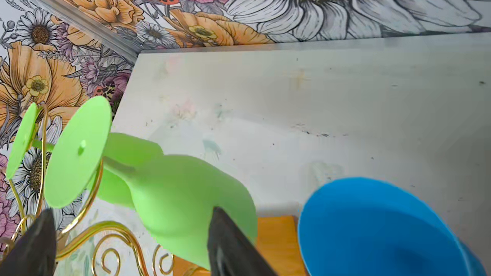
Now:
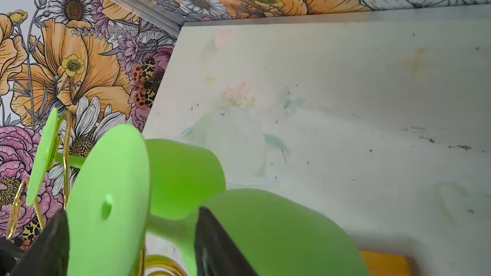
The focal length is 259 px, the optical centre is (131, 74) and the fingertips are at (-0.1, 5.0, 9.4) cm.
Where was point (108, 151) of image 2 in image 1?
[84, 115]
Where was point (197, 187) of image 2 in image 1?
[143, 154]
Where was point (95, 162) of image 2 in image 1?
[73, 122]
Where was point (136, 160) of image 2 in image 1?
[105, 118]
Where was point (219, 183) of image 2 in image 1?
[159, 153]
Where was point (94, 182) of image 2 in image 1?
[73, 135]
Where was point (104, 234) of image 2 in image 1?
[78, 162]
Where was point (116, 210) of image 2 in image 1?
[87, 149]
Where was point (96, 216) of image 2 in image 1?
[73, 153]
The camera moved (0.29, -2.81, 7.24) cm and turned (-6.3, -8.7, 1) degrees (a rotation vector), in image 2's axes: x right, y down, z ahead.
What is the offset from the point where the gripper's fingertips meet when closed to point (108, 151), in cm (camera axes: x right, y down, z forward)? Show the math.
Match in image 1: (84, 115)
Lens distortion: small
Without the rotation = (84, 115) rotated by (6.3, 8.7, -1) degrees = (125, 86)
Parallax in y = 86 − 151 = -65 px
Pixels from centre = 86 − 74 = 12 px
Depth = (focal length × move down − pixels from centre × move ahead) / parallax = (259 × (-2.81) − 12 × 7.24) / (-65) = (-727.79 − 86.88) / (-65) = -814.67 / (-65) = 12.5 cm
Right of the camera ≈ -1.1 cm
Down from the camera ≈ 3.5 cm
From the fingertips = (right, down, depth) − fingertips = (-1.1, 3.5, 12.5) − (-0.1, 5.0, 9.4) = (-1.0, -1.5, 3.1) cm
If I closed now, would that point be between the fingertips? no
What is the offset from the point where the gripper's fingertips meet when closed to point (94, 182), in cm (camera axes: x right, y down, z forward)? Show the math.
Match in image 1: (73, 135)
Lens distortion: small
Without the rotation = (73, 135) rotated by (6.3, 8.7, -1) degrees = (115, 105)
Parallax in y = 105 − 182 = -77 px
Pixels from centre = 105 − 74 = 31 px
Depth = (focal length × move down − pixels from centre × move ahead) / parallax = (259 × (-2.81) − 31 × 7.24) / (-77) = (-727.79 − 224.44) / (-77) = -952.23 / (-77) = 12.4 cm
Right of the camera ≈ -1.8 cm
Down from the camera ≈ 4.8 cm
From the fingertips = (right, down, depth) − fingertips = (-1.8, 4.8, 12.4) − (-0.1, 5.0, 9.4) = (-1.7, -0.2, 3.0) cm
If I closed now, would that point be between the fingertips? no
